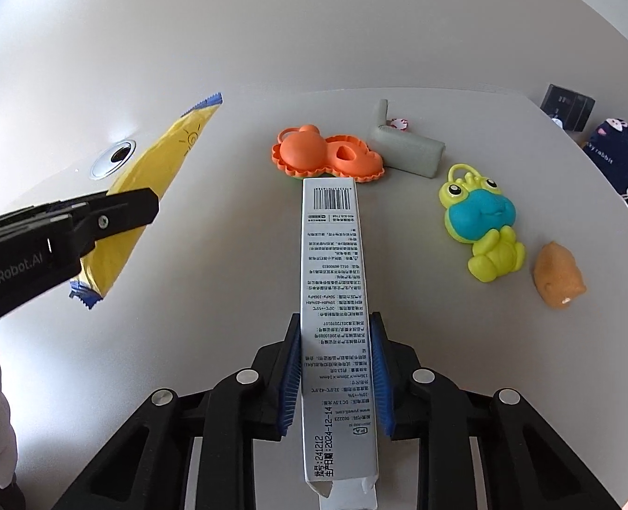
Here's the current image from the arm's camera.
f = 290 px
### Depth reading at the spot at pixel (402,219)? Tell me briefly.
The depth is 0.184 m.

### Please determine how far apart the spot at pixel (353,265) and the spot at pixel (353,173) are. Tell me briefly.
0.087 m

### What's the depth to the spot at pixel (353,265)? Tell me briefly.
Around 0.122 m.

### So how far away from us is the spot at pixel (542,75) in this picture? Tell me briefly.
0.267 m or so.

### The spot at pixel (504,251) to the spot at pixel (178,146), how far? Tell me briefly.
Best guess: 0.202 m.

### Compute the depth of the spot at pixel (504,251) in camera coordinates. Tell me briefly.
I'd estimate 0.147 m.

### I'd like to know the distance between the spot at pixel (334,404) and the spot at pixel (402,219). Tell me briefly.
Approximately 0.130 m.

### Measured from the camera, is the spot at pixel (353,173) farther than the spot at pixel (334,404)?
yes

